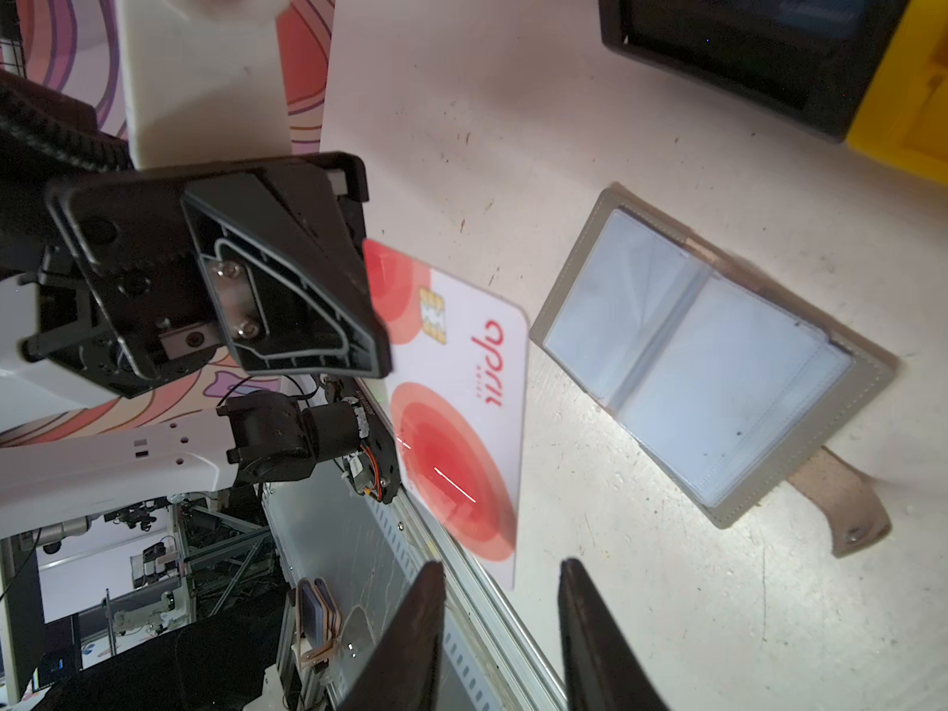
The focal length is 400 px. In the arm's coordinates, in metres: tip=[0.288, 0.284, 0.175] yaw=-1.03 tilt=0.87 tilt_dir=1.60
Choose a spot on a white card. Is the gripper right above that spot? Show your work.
White card: at (466, 418)
Spot straight below the gripper: (713, 440)
Error right in the image ~ -0.009 m
Error up in the image ~ 0.035 m
Image right, in the arm's axes = (cos(yaw), sin(yaw)) = (cos(-1.03), sin(-1.03)) = (0.515, -0.857)
Image up, in the arm's axes = (-sin(yaw), cos(yaw)) = (0.857, 0.515)
Move = error right * image right + error up * image up = -0.009 * (0.515, -0.857) + 0.035 * (0.857, 0.515) = (0.025, 0.026) m
New position = tip + move = (0.288, 0.284) + (0.025, 0.026) = (0.313, 0.310) m
Length of the move = sqrt(0.025**2 + 0.026**2) = 0.036 m
Lined up (within 0.02 m)? 0.036 >= 0.02, so no
